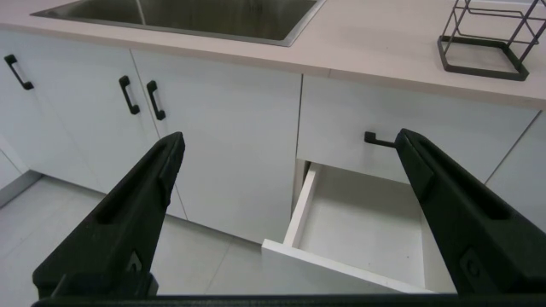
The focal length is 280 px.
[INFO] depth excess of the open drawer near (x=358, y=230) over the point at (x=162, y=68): 10.9 cm
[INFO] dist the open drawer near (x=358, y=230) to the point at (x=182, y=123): 51.1 cm
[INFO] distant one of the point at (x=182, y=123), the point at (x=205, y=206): The point at (x=205, y=206)
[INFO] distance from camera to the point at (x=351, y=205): 75.3 cm
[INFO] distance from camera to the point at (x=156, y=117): 66.9 cm
